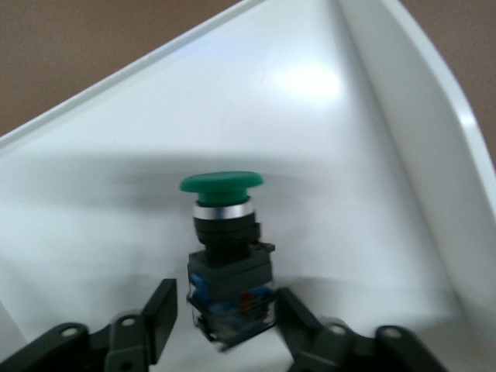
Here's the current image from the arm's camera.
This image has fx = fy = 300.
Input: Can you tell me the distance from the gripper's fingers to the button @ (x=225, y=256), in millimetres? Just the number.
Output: 33
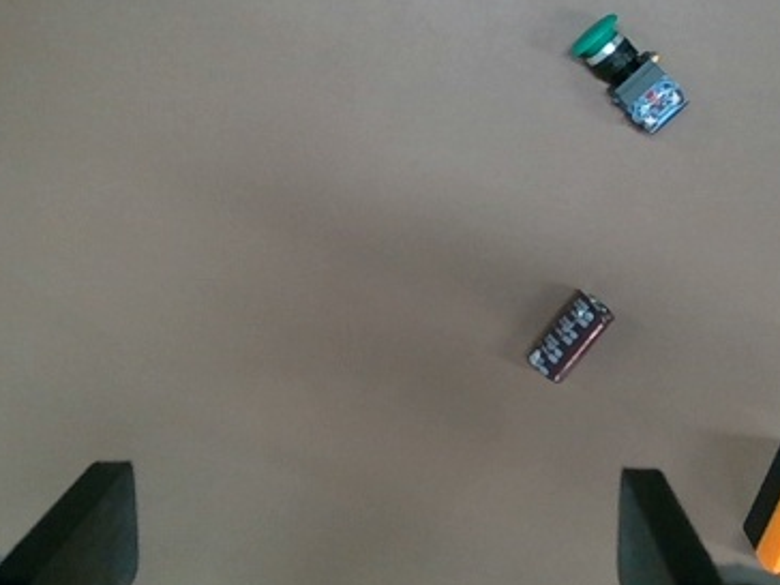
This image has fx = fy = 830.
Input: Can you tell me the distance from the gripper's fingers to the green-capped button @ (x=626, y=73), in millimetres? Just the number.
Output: 437
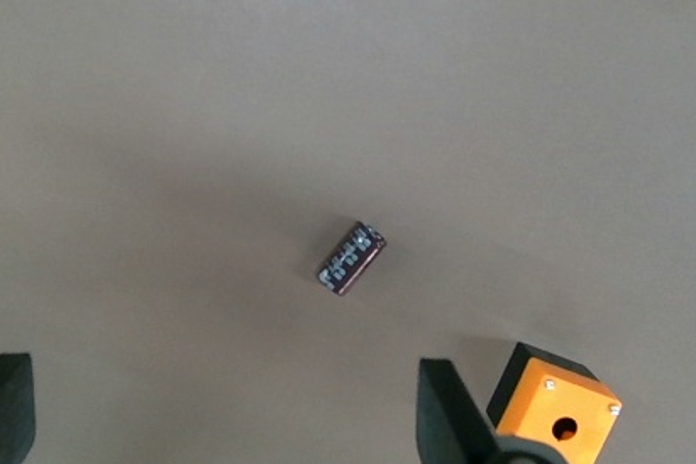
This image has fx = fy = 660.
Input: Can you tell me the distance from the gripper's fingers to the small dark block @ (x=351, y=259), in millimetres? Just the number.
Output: 417
